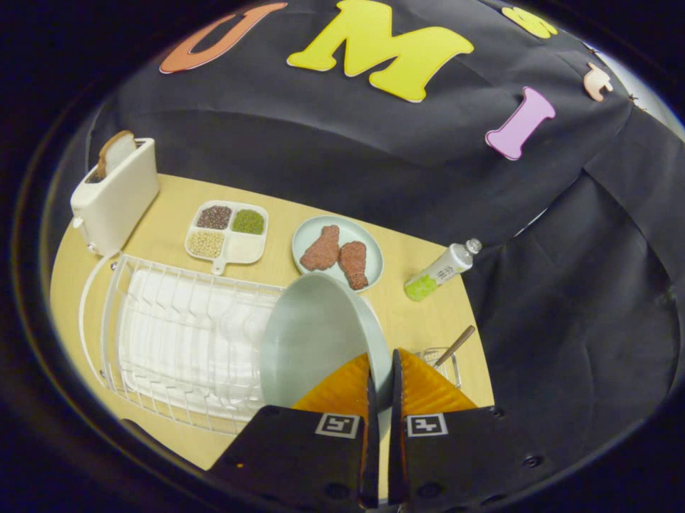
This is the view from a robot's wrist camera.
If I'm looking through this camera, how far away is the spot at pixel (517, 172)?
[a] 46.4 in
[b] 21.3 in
b
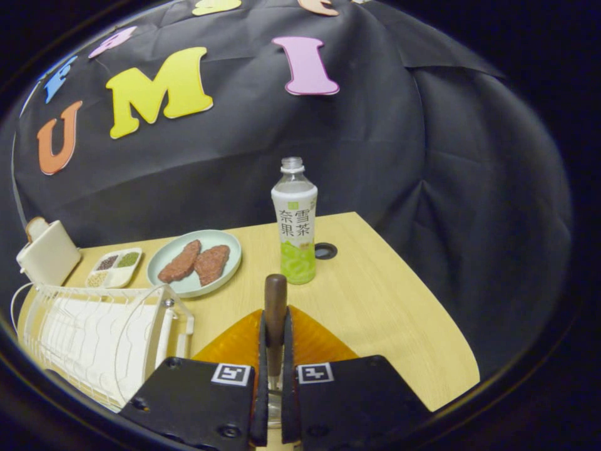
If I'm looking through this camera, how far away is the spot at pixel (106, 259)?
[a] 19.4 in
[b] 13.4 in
b
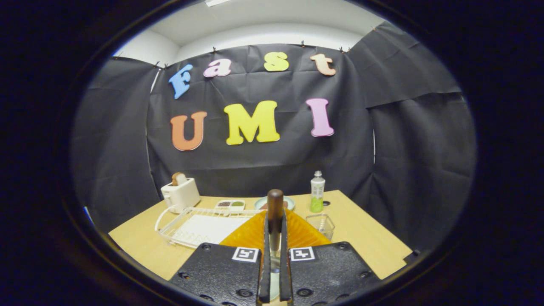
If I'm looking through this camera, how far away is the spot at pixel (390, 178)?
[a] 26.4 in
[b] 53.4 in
a
